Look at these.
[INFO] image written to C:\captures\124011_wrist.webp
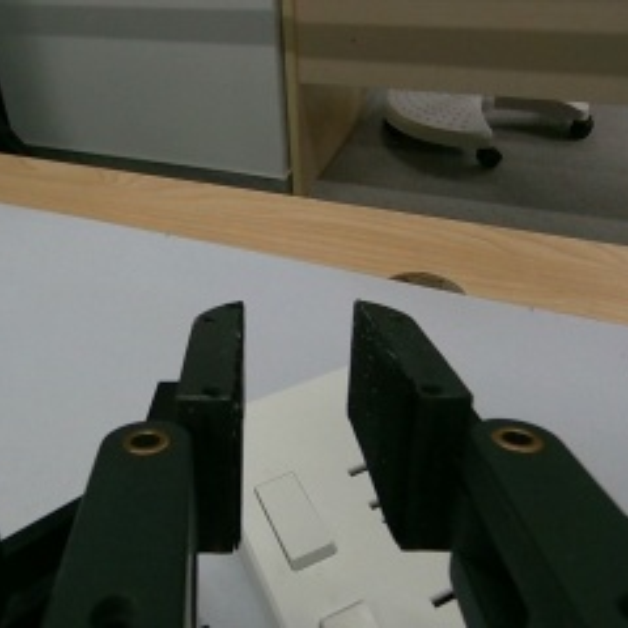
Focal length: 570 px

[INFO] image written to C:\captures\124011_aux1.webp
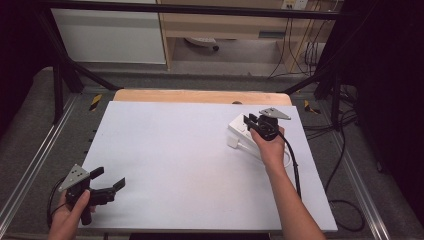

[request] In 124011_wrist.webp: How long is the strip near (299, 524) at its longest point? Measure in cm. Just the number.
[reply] 2.9
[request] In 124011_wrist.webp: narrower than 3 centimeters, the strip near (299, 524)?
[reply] Yes
